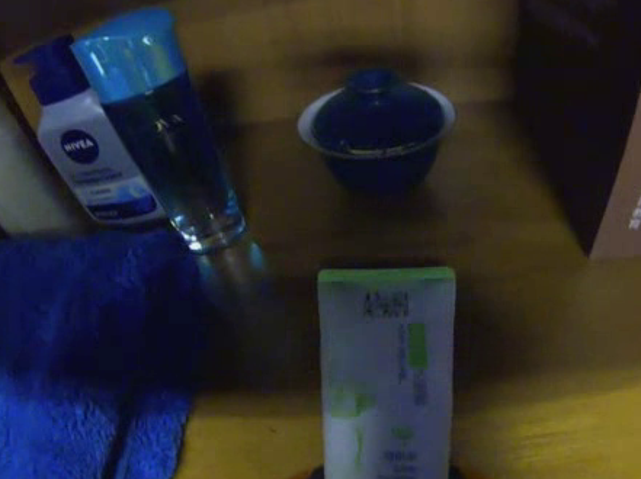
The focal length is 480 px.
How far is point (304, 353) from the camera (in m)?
0.19
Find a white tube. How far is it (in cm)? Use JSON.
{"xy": [384, 426], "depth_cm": 11.3}
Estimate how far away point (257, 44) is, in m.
0.26
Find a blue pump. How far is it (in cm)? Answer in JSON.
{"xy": [87, 142], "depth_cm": 19.5}
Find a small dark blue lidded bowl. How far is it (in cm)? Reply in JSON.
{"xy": [375, 128], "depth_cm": 20.7}
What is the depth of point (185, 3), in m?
0.23
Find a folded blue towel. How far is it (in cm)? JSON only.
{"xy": [16, 396], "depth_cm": 11.5}
